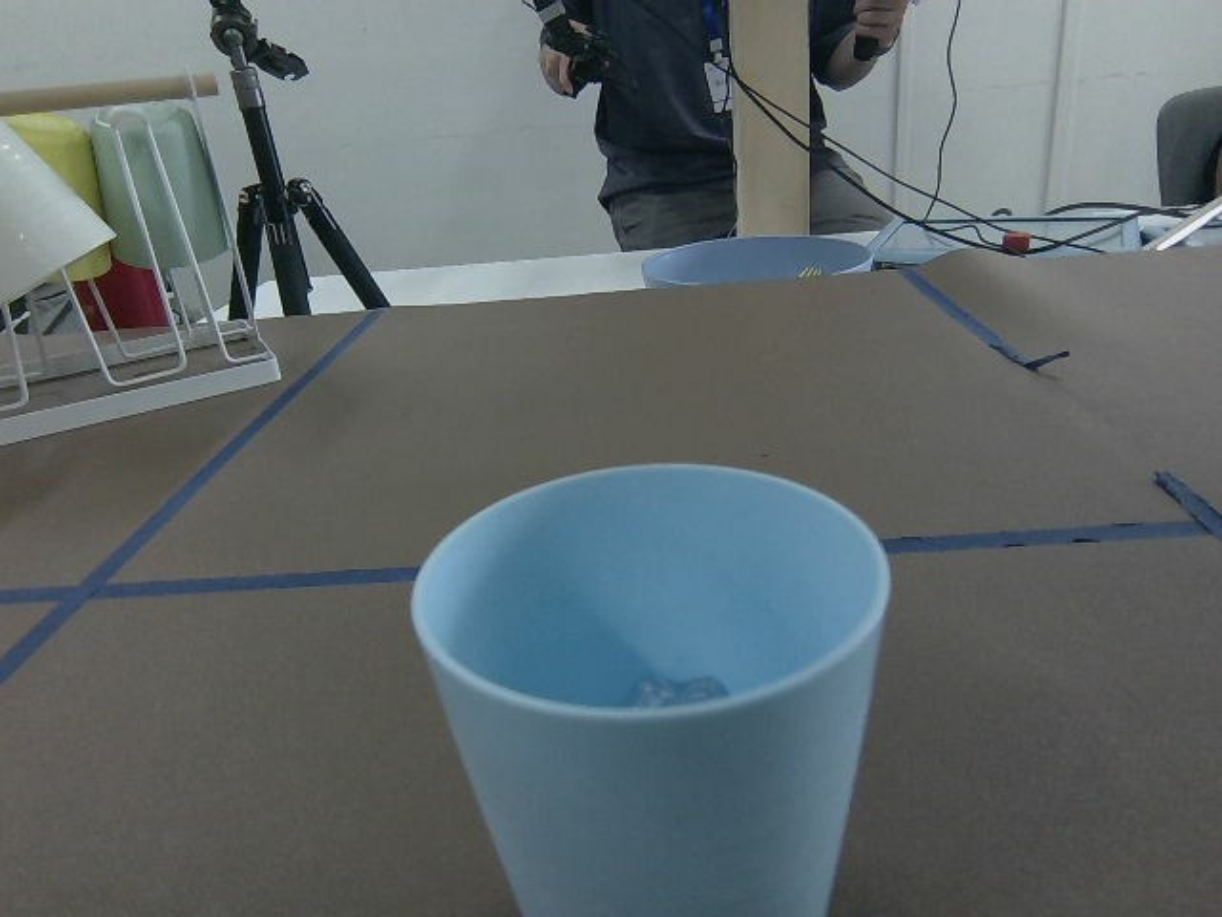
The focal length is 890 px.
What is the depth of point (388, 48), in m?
2.315
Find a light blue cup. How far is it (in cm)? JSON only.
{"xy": [596, 583], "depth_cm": 17.9}
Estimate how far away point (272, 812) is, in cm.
21.9
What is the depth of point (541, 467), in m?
0.395
